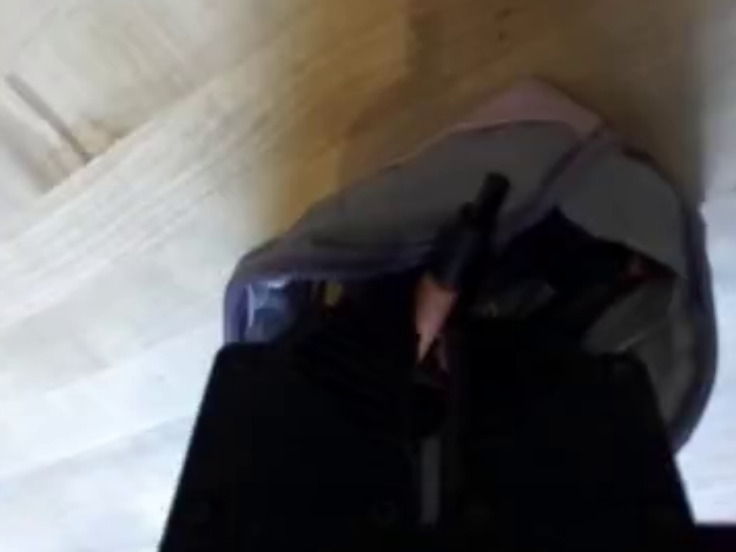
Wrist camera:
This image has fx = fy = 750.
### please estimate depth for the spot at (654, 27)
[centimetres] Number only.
21.3

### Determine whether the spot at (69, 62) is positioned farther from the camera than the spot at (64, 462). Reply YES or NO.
NO

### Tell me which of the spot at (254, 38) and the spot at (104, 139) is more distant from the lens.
spot at (104, 139)

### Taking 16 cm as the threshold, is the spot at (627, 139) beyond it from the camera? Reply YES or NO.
YES

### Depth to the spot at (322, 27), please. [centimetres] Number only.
25.2

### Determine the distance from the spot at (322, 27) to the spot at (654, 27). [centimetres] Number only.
10.7

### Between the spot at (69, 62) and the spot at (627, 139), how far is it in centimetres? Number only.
21.4

